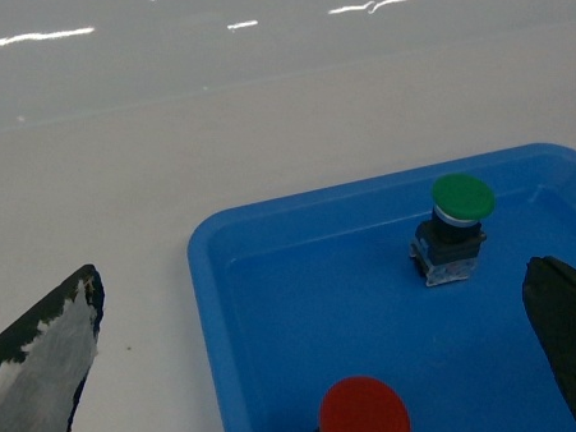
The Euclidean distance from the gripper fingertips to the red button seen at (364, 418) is 14.3 centimetres.
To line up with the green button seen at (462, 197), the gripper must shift right.
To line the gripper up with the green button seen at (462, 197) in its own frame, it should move 10.5 centimetres right and 10.6 centimetres down.
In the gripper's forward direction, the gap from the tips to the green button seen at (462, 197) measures 18.1 centimetres.
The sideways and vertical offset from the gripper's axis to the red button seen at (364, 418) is 2.9 centimetres right and 12.9 centimetres down.
